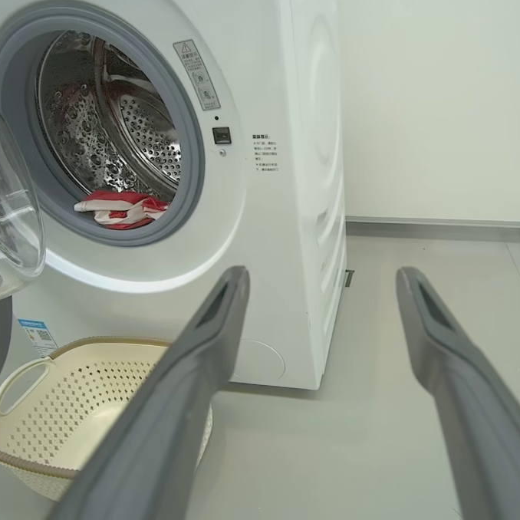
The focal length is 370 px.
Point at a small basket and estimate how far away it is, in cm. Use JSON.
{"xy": [40, 438], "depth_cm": 58.1}
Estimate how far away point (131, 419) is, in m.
0.067
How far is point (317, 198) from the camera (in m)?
0.591
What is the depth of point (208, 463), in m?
0.589
